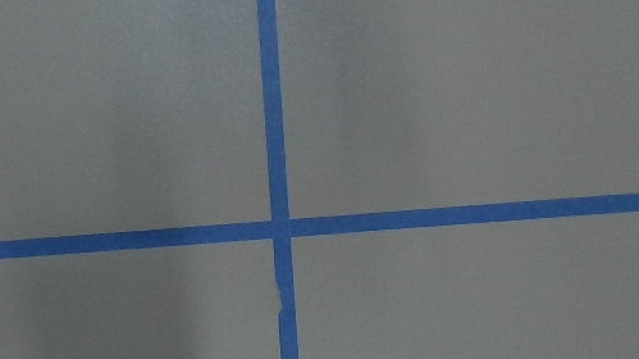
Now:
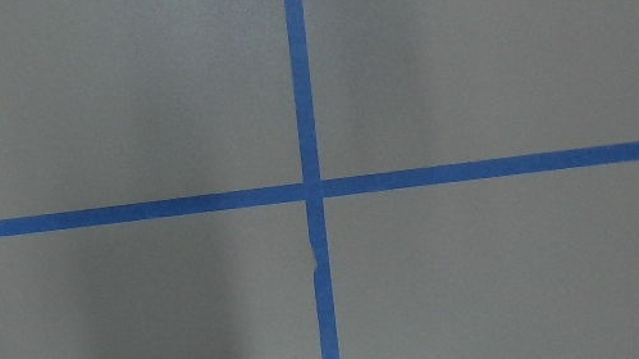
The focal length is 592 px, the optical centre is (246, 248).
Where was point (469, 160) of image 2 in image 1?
[439, 206]
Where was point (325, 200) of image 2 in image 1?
[293, 240]
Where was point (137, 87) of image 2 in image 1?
[103, 114]
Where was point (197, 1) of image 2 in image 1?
[170, 29]
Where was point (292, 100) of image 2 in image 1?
[263, 136]
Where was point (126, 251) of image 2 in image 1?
[83, 284]
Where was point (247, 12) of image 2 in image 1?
[221, 43]
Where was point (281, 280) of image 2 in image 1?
[244, 320]
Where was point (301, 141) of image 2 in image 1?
[271, 178]
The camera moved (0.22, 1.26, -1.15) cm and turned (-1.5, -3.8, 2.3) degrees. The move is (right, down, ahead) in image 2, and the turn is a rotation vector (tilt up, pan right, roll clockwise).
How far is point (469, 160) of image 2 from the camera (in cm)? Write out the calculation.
Same point in image 1: (439, 206)
Lens distortion: small
Without the rotation = (439, 206) rotated by (1.5, 3.8, -2.3) degrees = (482, 180)
Disparity in y = 180 − 160 = 20 px
Pixels from centre = 180 − 248 = -68 px
Depth = (focal length × move down − pixels from centre × move ahead) ÷ disparity = (592 × 1.26 − (-68) × (-1.15)) ÷ 20 = (745.92 − 78.2) ÷ 20 = 667.72 ÷ 20 = 33.4 cm
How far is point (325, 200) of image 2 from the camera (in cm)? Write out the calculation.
Same point in image 1: (293, 240)
Lens distortion: small
Without the rotation = (293, 240) rotated by (1.5, 3.8, -2.3) degrees = (332, 222)
Disparity in y = 222 − 200 = 22 px
Pixels from centre = 222 − 248 = -26 px
Depth = (focal length × move down − pixels from centre × move ahead) ÷ disparity = (592 × 1.26 − (-26) × (-1.15)) ÷ 22 = (745.92 − 29.9) ÷ 22 = 716.02 ÷ 22 = 32.5 cm
